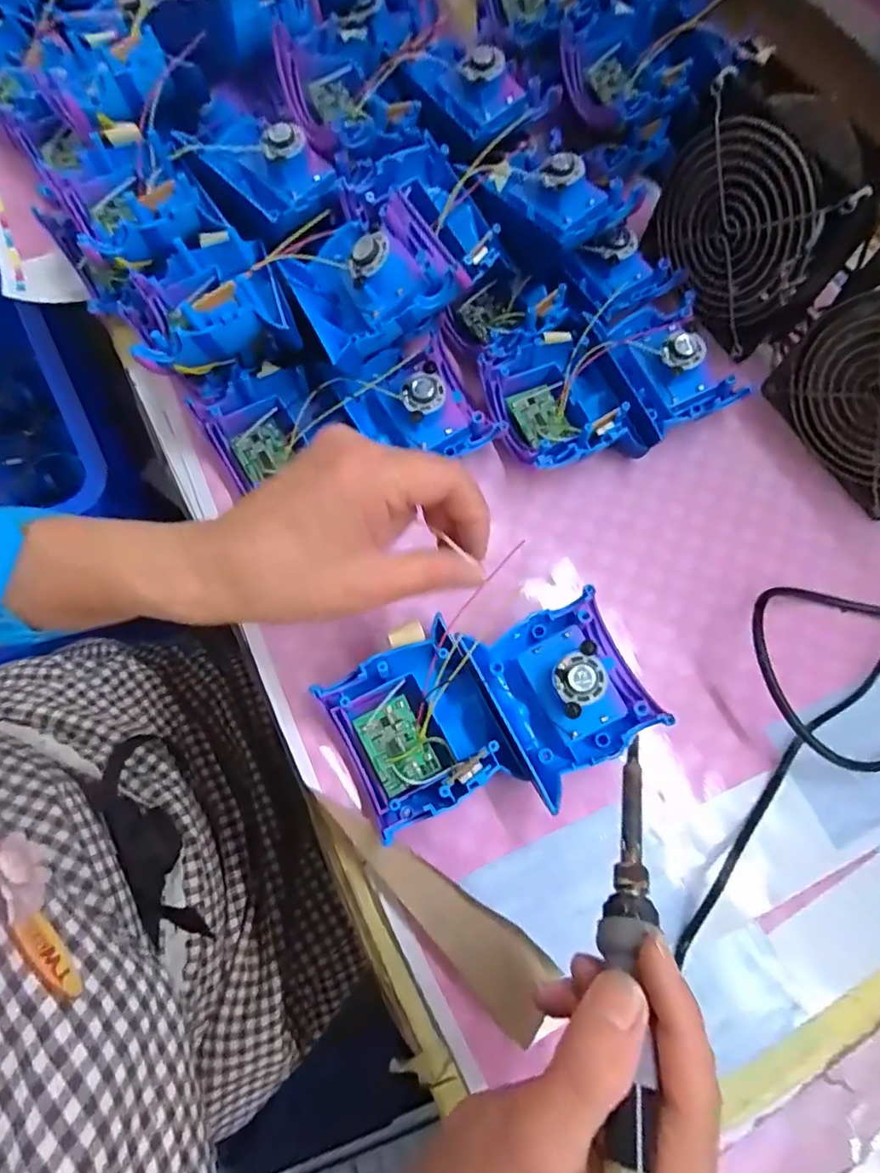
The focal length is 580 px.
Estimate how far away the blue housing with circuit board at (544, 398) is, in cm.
36.9
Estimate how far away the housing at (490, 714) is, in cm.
30.4
